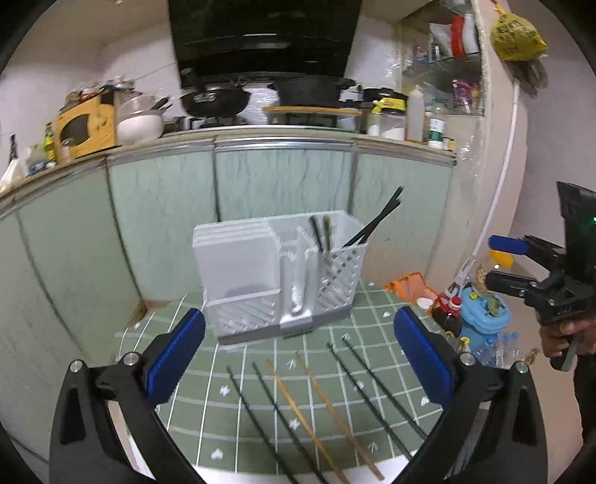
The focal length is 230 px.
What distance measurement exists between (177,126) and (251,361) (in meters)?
1.125

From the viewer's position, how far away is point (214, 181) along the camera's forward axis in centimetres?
68.8

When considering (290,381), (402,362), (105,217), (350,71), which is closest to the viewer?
(290,381)

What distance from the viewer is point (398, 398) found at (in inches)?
10.21

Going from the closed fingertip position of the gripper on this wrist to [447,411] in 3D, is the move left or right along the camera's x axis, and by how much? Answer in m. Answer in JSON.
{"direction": "right", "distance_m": 0.046}

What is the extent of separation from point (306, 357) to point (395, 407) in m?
0.160

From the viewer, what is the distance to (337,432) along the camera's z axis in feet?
0.723

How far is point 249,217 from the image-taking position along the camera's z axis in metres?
0.761

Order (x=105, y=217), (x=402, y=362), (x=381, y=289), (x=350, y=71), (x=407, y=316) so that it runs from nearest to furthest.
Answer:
(x=407, y=316) → (x=402, y=362) → (x=381, y=289) → (x=105, y=217) → (x=350, y=71)

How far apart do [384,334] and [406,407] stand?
0.495ft

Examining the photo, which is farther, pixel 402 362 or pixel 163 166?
pixel 163 166

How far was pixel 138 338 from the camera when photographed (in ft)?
1.012

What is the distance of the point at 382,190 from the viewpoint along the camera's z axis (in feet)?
2.444

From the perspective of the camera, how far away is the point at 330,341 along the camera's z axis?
36.2cm

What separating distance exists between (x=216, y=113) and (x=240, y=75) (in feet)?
1.245

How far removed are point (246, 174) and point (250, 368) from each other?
1.886ft

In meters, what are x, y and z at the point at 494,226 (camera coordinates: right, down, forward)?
(0.763, -0.085, 0.644)

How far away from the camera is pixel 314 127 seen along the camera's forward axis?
71.4cm

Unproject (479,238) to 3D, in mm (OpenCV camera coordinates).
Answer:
(696, -38, 678)

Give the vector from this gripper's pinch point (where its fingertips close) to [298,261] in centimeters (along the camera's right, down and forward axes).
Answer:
(0.1, -1.7, 17.3)

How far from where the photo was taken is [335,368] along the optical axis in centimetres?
31.3

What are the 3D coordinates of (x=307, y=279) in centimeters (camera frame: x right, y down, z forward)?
(1.3, 4.4, 32.4)

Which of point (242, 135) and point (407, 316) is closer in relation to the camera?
point (407, 316)

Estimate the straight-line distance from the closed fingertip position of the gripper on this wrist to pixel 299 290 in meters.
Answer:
0.198

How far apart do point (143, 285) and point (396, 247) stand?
3.609 ft

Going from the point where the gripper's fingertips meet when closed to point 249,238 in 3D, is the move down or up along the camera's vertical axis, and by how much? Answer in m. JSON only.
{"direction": "up", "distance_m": 0.046}

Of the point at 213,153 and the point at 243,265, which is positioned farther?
the point at 213,153
